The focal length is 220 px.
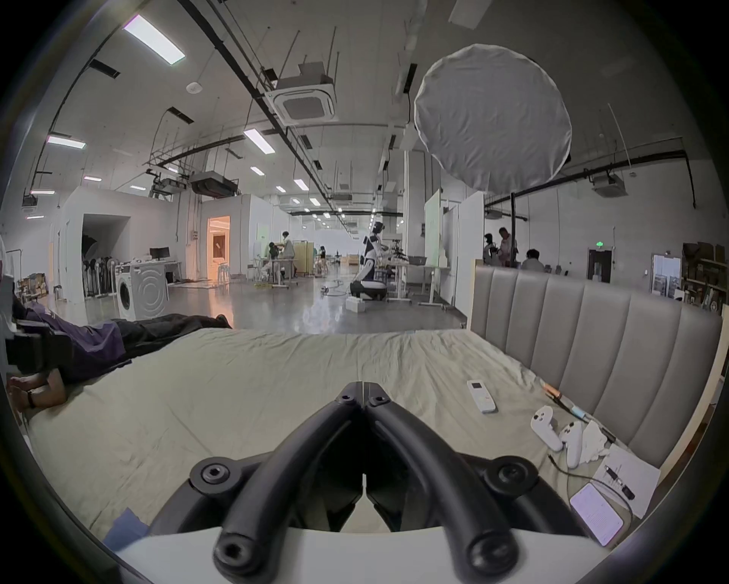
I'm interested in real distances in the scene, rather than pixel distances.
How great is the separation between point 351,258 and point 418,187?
3.08 meters

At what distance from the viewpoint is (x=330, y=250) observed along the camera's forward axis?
7148 millimetres

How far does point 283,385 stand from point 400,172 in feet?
24.90

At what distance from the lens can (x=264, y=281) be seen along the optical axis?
5908 mm

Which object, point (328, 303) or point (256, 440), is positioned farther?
point (328, 303)

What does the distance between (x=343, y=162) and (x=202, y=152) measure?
5.13 metres

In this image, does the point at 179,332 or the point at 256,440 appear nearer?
the point at 256,440

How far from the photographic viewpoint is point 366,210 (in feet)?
24.67

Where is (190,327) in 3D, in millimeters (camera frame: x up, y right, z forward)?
(-193, -967, 927)

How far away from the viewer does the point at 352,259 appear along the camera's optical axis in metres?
7.05

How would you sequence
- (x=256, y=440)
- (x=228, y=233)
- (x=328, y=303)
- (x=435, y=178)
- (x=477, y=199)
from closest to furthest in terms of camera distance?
(x=256, y=440) < (x=477, y=199) < (x=328, y=303) < (x=435, y=178) < (x=228, y=233)

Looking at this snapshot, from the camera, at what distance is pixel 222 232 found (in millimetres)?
6457

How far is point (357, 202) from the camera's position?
7.55 metres

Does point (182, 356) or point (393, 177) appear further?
point (393, 177)

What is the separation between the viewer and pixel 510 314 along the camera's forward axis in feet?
2.40

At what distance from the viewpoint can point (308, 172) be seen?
6.16m

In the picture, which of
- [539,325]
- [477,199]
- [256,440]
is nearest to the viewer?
[256,440]

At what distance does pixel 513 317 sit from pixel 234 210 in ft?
26.56

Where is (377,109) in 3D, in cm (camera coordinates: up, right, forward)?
(489.1, 35.3, 442.7)

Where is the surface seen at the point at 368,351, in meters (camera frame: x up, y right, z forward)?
(-0.238, 0.013, 0.846)

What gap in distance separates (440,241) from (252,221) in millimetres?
6146

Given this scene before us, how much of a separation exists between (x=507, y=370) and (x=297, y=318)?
2849 millimetres

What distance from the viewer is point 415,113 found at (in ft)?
2.92
